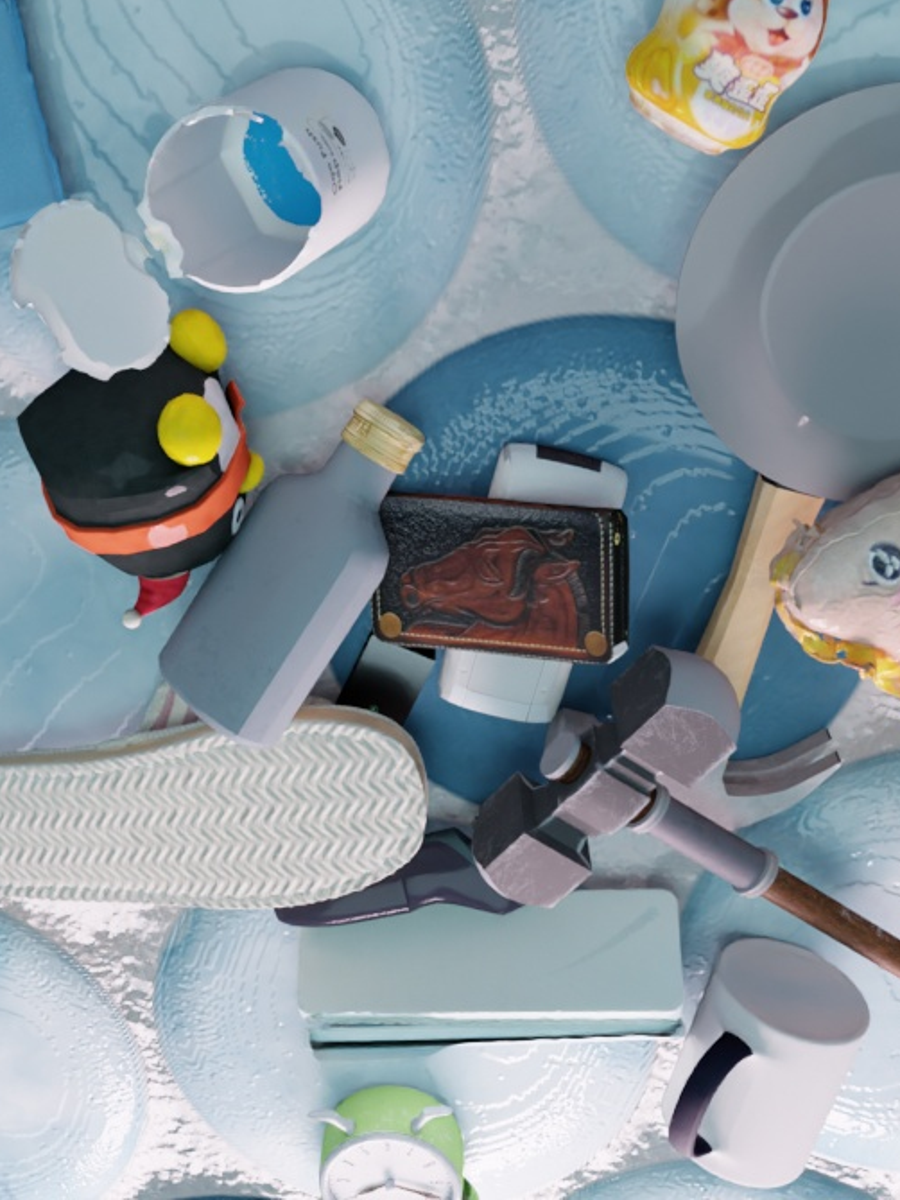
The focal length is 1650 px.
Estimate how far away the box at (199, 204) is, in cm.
66.1
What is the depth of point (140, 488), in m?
0.697
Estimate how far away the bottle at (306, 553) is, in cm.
75.7
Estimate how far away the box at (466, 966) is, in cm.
86.8
